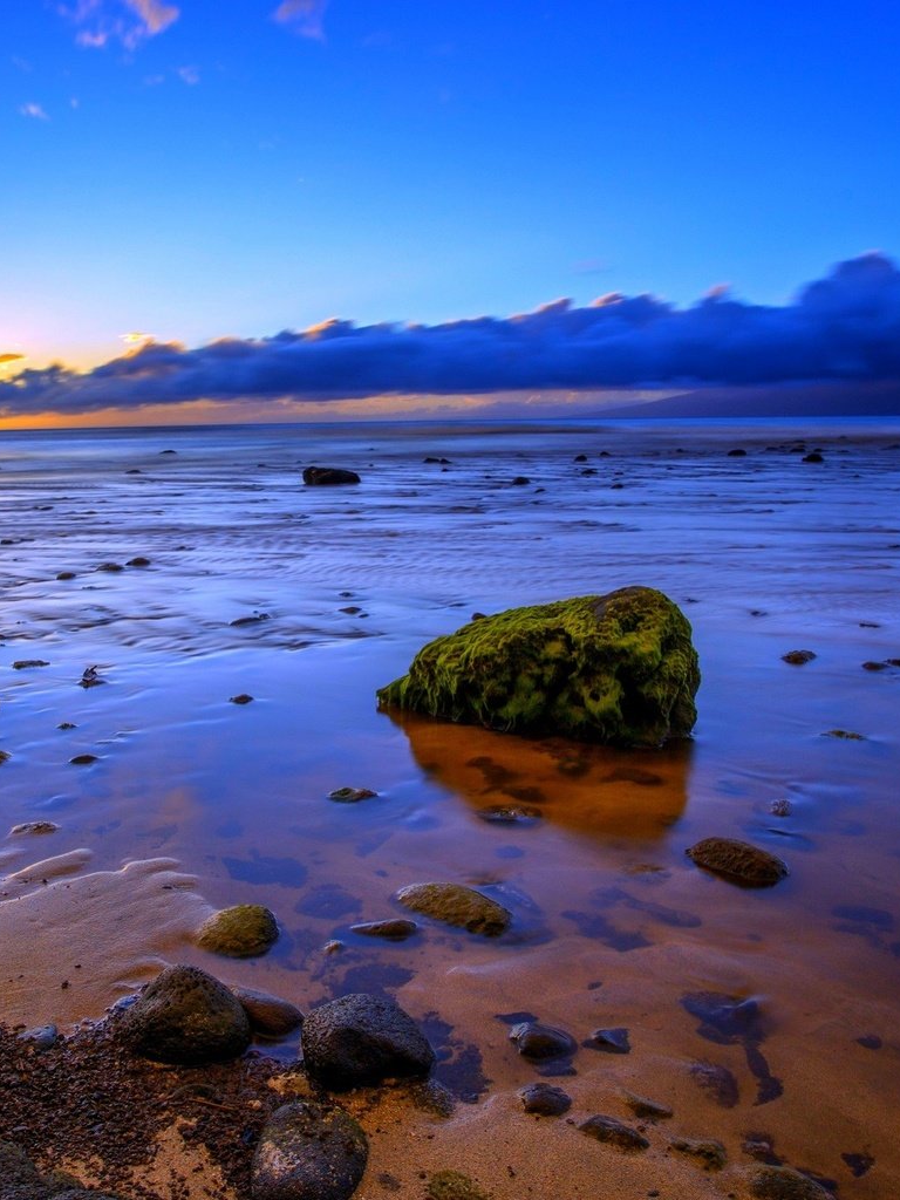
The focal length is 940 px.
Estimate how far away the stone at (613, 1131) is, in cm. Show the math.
Endpoints: (578, 1125), (648, 1144)
Real size: about 18.4 cm
Size in pixels = sqrt((648 - 578)^2 + (1144 - 1125)^2) = 73 px
Depth = focal length * real size / size in pixels = 940 * 18.4 / 73 = 236.9 cm
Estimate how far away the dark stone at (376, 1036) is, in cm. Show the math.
Endpoints: (300, 1045), (431, 1045)
Real size: about 35.4 cm
Size in pixels = 431 - 300 = 131 px
Depth = focal length * real size / size in pixels = 940 * 35.4 / 131 = 254.0 cm
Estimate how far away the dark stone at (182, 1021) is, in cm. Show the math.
Endpoints: (114, 1027), (250, 1027)
Real size: about 38.9 cm
Size in pixels = 250 - 114 = 136 px
Depth = focal length * real size / size in pixels = 940 * 38.9 / 136 = 268.9 cm
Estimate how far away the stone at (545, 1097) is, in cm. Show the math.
Endpoints: (519, 1099), (572, 1099)
Real size: about 13.9 cm
Size in pixels = 572 - 519 = 53 px
Depth = focal length * real size / size in pixels = 940 * 13.9 / 53 = 246.5 cm
